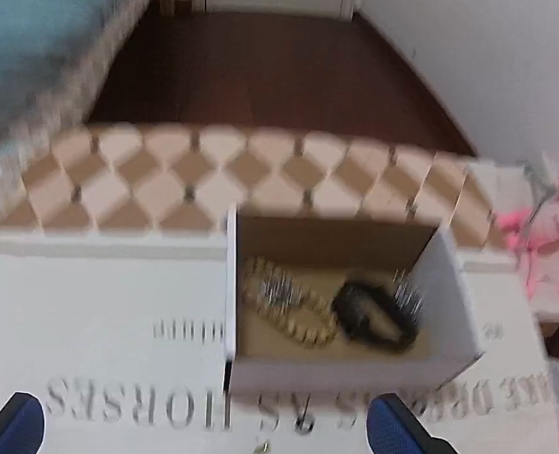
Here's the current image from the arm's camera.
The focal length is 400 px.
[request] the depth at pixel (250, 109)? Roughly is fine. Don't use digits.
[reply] one hundred thirty-three centimetres
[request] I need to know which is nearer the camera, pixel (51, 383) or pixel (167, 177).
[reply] pixel (51, 383)
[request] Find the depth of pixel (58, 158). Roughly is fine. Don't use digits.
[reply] forty-one centimetres
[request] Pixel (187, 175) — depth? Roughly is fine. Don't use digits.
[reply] forty-one centimetres
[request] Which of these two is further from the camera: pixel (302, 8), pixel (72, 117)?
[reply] pixel (302, 8)
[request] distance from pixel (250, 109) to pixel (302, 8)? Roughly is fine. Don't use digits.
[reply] one hundred twenty-one centimetres
